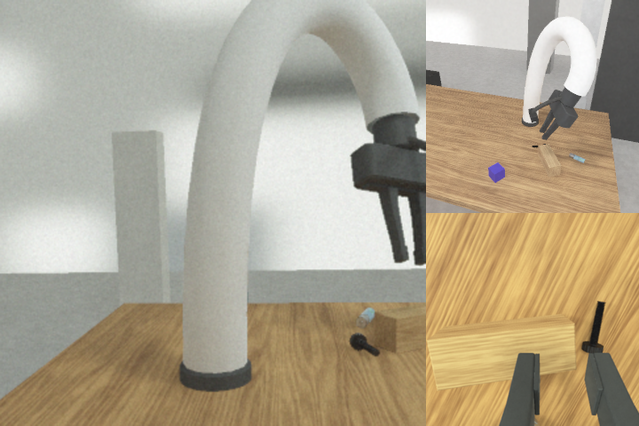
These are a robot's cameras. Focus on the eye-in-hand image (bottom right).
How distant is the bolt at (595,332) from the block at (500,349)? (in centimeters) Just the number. 10.8
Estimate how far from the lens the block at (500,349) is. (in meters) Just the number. 0.175
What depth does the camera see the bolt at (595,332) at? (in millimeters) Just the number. 221
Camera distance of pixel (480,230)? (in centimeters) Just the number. 20.0
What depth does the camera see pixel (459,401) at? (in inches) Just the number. 9.2
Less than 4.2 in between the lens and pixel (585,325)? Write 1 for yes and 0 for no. 0
